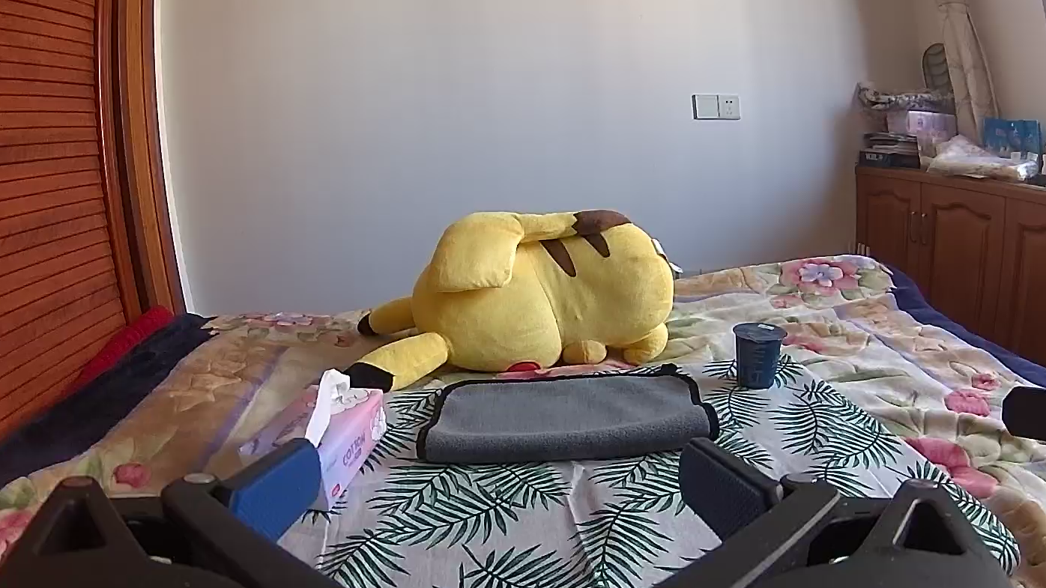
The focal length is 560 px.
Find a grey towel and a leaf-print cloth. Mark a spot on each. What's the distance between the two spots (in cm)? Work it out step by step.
Grey towel: at (566, 418), depth ≈ 59.1 cm
Leaf-print cloth: at (536, 530), depth ≈ 42.2 cm
Offset in the image plane ≈ 7.4 cm
Depth offset = 59.1 − 42.2 = 16.9 cm
Straight-line distance = √(offset in the image plane² + depth offset²) = √(7.4² + 16.9²) = 18.4 cm
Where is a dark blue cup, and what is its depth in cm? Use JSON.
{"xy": [757, 354], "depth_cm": 62.0}
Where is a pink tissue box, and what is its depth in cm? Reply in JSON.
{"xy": [342, 433], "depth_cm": 49.4}
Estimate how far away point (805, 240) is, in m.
1.844
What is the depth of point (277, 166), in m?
1.749
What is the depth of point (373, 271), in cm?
186.3
